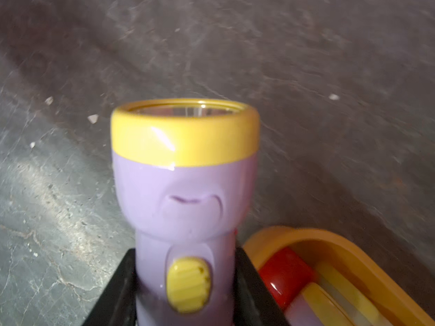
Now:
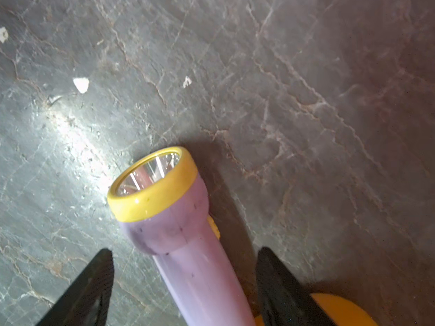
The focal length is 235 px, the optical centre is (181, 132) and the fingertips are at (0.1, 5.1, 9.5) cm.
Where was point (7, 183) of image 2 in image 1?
[46, 190]
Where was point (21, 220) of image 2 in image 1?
[54, 216]
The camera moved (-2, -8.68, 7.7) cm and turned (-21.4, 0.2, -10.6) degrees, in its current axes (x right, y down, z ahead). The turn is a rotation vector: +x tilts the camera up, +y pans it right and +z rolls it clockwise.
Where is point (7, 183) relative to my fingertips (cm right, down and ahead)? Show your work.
In image 1: (46, 190)
Lens distortion: small
Without the rotation = (46, 190) rotated by (21.4, -0.2, 10.6) degrees = (45, 75)
Parallax in y = 75 - 183 = -108 px
Pixels from centre = 75 - 132 = -57 px
Depth = (focal length * move down - pixels from centre * move ahead) / parallax = (235 * (-8.68) - (-57) * 7.7) / (-108) = (-2039.8 - (-438.9)) / (-108) = -1600.9 / (-108) = 14.8 cm
Right of the camera: about -11.0 cm
Down from the camera: about 3.0 cm
Offset = (right, down, depth) - fingertips = (-11.0, 3.0, 14.8) - (0.1, 5.1, 9.5) = (-11.1, -2.1, 5.3) cm
Between the fingers? no
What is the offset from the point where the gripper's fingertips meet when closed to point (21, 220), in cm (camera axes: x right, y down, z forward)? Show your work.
In image 1: (54, 216)
Lens distortion: small
Without the rotation = (54, 216) rotated by (21.4, -0.2, 10.6) degrees = (53, 102)
Parallax in y = 102 - 220 = -118 px
Pixels from centre = 102 - 132 = -30 px
Depth = (focal length * move down - pixels from centre * move ahead) / parallax = (235 * (-8.68) - (-30) * 7.7) / (-118) = (-2039.8 - (-231)) / (-118) = -1808.8 / (-118) = 15.3 cm
Right of the camera: about -10.4 cm
Down from the camera: about 5.4 cm
Offset = (right, down, depth) - fingertips = (-10.4, 5.4, 15.3) - (0.1, 5.1, 9.5) = (-10.5, 0.3, 5.8) cm
Between the fingers? no
